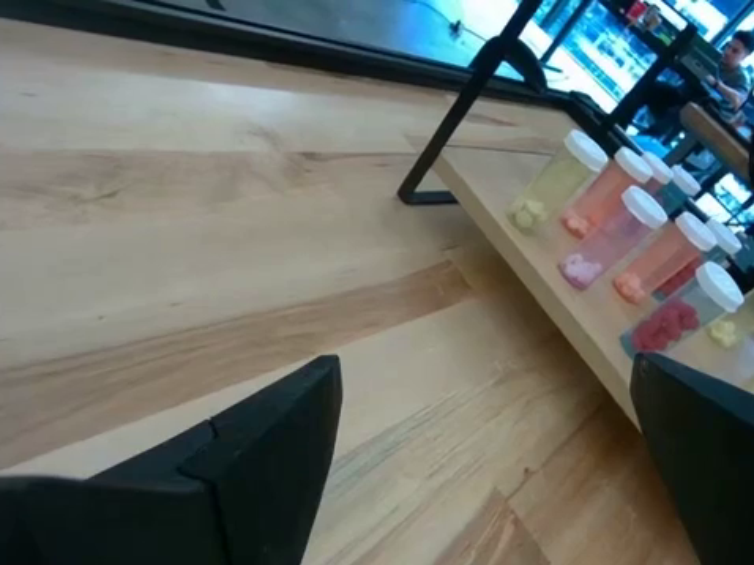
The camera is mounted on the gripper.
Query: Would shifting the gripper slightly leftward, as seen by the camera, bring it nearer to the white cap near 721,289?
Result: no
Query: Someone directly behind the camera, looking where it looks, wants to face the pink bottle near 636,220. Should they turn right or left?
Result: right
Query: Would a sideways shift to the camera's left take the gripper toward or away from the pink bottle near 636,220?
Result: away from
